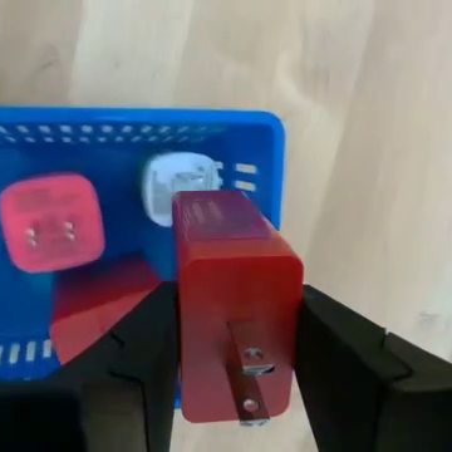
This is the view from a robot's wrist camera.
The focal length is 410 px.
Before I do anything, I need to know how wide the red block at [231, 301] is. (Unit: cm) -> 2.7
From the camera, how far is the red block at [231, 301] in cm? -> 8.9
